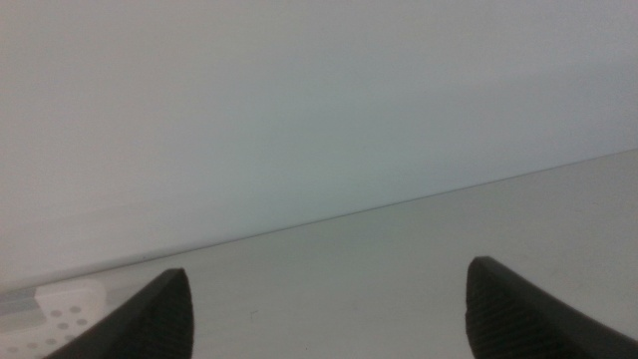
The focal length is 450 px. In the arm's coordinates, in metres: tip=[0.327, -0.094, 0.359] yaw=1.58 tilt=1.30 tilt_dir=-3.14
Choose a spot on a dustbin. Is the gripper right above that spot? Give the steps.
Dustbin: pixel (61, 309)
Where the gripper would land: below the picture
Offset right in the picture ≈ -0.259 m
Offset up in the picture ≈ 0.208 m
Picture right, in the arm's axes = (cos(yaw), sin(yaw)) = (cos(1.58), sin(1.58)) = (-0.009, 1.000)
Picture up, in the arm's axes = (-sin(yaw), cos(yaw)) = (-1.000, -0.009)
Move = offset right · picture right + offset up · picture up = -0.259 · (-0.009, 1.000) + 0.208 · (-1.000, -0.009) = (-0.206, -0.261) m
New position = tip + move = (0.327, -0.094) + (-0.206, -0.261) = (0.121, -0.355) m
Length of the move = √((-0.206)² + (-0.261)²) = 0.333 m
Lined up (within 0.02 m)? 0.333 ≥ 0.02, so no
